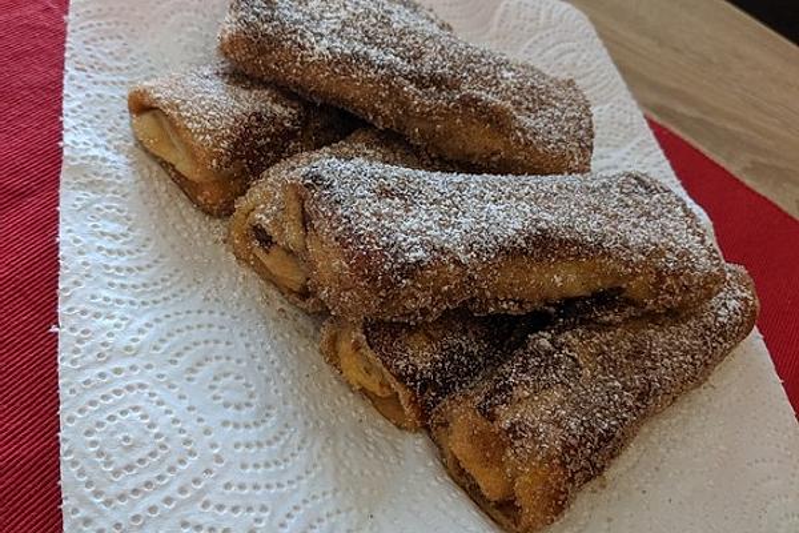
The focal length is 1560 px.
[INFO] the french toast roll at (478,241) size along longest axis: 11.0 cm.
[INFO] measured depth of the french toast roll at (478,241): 34.9 cm.
